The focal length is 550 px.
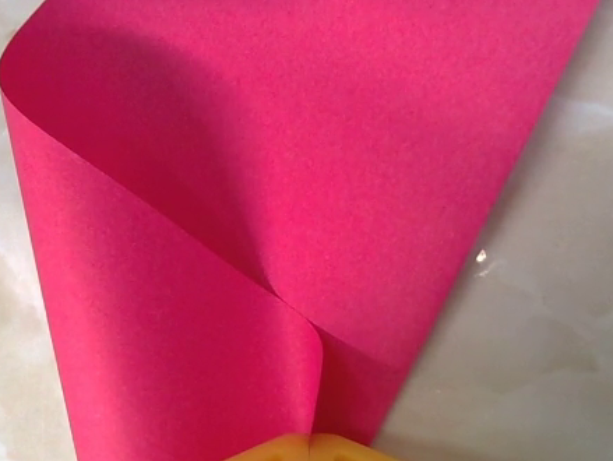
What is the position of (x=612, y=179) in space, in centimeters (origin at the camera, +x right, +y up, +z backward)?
(4.3, 0.7, -7.7)

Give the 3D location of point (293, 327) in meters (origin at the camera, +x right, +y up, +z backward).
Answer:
(-0.002, -0.017, -0.094)

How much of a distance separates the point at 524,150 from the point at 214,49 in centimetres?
5.7

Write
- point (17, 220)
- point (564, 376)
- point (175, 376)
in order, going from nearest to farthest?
point (564, 376)
point (175, 376)
point (17, 220)

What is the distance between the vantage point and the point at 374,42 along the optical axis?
0.089 metres

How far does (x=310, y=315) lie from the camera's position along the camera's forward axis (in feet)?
0.303

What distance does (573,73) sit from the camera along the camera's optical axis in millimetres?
80

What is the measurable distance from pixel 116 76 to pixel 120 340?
5.3 cm

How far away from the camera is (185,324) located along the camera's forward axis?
0.102 metres

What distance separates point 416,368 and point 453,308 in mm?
11

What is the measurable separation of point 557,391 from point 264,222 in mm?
54

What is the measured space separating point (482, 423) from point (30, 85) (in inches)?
4.49

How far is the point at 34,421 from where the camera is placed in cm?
12.1

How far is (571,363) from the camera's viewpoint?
3.08 inches

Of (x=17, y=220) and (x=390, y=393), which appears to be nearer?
(x=390, y=393)

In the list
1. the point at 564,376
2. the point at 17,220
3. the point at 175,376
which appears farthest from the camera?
the point at 17,220

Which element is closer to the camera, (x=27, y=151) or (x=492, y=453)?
(x=492, y=453)

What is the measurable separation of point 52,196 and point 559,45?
9.9cm

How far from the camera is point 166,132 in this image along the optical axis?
0.350 feet

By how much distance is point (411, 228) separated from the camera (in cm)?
8.6

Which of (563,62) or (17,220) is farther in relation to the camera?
(17,220)

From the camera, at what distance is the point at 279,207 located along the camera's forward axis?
0.314ft

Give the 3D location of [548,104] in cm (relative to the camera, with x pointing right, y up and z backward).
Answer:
(3.6, 1.9, -8.1)
